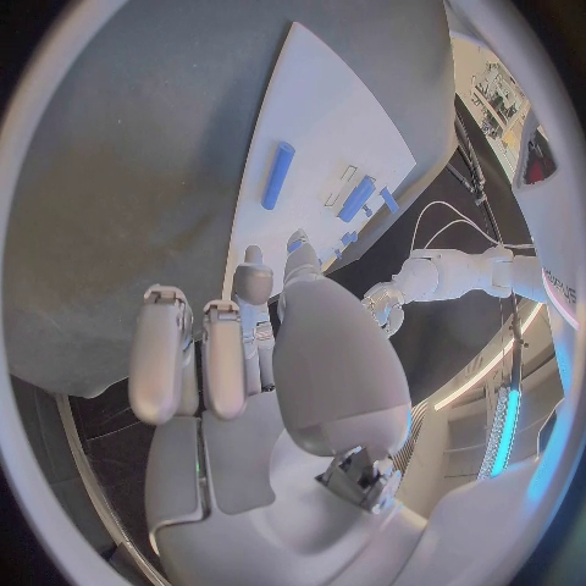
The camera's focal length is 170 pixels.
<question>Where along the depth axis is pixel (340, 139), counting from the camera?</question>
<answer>13.2 cm</answer>
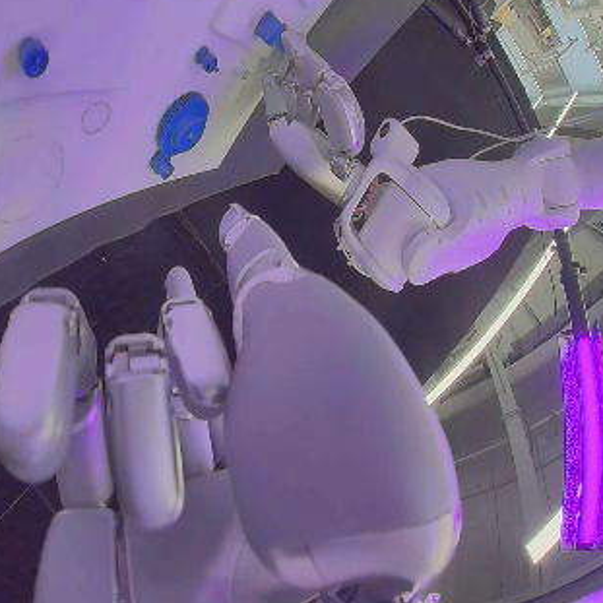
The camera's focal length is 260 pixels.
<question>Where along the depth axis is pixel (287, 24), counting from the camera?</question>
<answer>22.4 cm</answer>
